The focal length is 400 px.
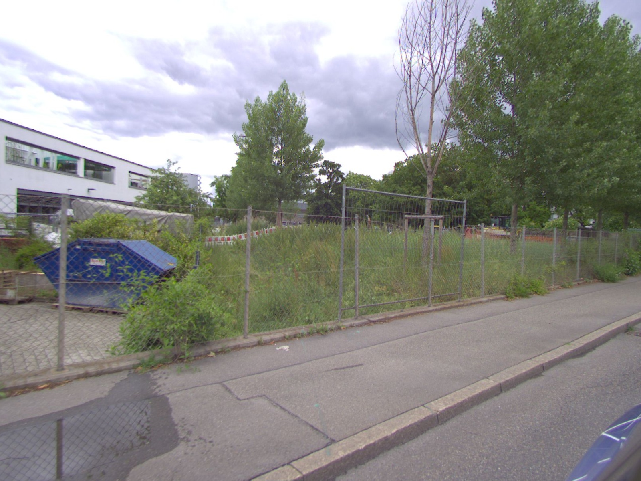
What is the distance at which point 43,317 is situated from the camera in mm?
10518

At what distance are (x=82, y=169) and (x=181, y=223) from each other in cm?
2417

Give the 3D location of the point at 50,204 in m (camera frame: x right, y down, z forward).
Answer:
(-18.30, -2.34, 25.78)

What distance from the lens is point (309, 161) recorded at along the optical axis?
25.9 m

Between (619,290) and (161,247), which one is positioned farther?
(161,247)

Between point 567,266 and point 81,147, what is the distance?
102ft

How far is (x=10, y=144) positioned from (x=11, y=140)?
26 centimetres

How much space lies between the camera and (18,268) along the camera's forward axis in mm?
14835

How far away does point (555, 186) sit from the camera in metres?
13.0

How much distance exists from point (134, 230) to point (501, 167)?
13.7 meters

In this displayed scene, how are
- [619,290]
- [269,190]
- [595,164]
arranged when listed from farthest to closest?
[269,190], [595,164], [619,290]

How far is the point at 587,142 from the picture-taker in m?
12.6

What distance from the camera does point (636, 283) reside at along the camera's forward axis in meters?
12.9

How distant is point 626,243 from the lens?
15784 mm

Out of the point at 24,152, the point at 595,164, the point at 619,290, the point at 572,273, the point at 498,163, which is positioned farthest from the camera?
the point at 24,152

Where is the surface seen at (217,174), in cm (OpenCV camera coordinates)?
(-1853, -1145, 7027)

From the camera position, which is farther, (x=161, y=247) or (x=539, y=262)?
(x=161, y=247)

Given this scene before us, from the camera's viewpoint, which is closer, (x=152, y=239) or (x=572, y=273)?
(x=572, y=273)

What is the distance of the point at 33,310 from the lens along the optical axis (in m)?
11.2

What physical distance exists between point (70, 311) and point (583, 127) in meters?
15.9

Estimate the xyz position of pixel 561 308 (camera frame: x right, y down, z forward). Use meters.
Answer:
(4.75, 1.29, 8.21)

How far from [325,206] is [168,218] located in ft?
152

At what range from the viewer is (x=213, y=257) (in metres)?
18.0
